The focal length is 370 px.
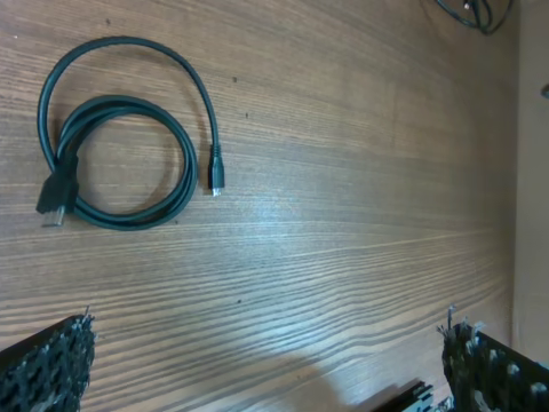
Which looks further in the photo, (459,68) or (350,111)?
(459,68)

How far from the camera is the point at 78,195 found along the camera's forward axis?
256 mm

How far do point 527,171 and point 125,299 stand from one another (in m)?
0.837

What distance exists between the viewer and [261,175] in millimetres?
366

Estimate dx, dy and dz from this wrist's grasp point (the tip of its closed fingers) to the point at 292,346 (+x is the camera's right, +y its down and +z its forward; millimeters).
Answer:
(20, 117, 304)

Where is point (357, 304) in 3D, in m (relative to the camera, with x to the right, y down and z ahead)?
(0.104, 0.125, 0.466)

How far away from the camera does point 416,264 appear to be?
0.554m

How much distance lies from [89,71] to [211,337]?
23.9cm

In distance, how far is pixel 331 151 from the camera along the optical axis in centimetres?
42.7

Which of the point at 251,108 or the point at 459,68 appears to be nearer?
the point at 251,108

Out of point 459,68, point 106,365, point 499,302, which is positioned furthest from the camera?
point 499,302

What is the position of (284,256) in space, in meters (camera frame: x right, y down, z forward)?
(0.010, 0.053, 0.388)

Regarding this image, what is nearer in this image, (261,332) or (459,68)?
(261,332)

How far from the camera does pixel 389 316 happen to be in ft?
1.683

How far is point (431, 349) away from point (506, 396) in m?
0.590

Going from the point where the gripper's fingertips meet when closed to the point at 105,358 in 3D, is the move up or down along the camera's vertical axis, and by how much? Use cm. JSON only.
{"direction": "down", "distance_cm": 8.1}

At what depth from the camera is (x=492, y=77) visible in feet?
2.302

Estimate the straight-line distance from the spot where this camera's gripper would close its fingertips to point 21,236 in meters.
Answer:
0.222

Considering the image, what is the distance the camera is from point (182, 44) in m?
0.310

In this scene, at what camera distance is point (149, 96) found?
29.4cm

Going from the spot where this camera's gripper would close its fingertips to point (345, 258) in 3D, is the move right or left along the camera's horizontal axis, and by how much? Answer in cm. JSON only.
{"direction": "right", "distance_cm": 8.8}

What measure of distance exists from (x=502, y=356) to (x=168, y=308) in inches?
10.88

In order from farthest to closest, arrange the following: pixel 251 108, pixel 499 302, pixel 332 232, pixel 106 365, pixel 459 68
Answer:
pixel 499 302 → pixel 459 68 → pixel 332 232 → pixel 251 108 → pixel 106 365

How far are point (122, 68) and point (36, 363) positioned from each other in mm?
258

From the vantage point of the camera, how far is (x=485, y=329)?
2.376ft

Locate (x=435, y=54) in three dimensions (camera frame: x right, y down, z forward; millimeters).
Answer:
(247, -233, 567)

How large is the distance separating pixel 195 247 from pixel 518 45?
0.832 m
